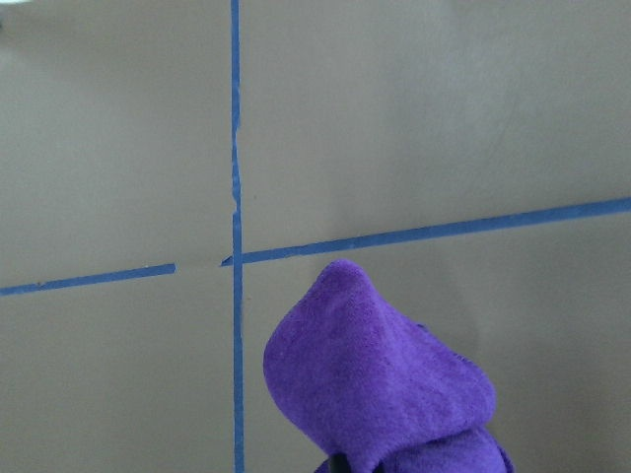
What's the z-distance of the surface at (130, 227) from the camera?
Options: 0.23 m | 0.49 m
0.49 m
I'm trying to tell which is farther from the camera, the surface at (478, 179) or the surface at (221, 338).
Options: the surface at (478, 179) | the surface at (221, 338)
the surface at (221, 338)
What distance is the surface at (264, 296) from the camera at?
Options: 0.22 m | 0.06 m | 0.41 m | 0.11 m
0.41 m
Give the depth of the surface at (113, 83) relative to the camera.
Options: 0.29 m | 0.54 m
0.54 m
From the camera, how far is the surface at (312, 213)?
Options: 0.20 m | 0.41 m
0.41 m
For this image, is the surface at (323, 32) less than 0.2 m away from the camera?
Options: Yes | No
No
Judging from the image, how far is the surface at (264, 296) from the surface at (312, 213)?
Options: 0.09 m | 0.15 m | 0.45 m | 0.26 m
0.09 m
